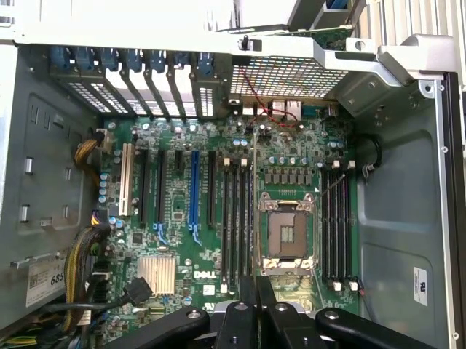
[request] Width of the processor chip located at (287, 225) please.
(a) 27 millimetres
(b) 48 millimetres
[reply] b
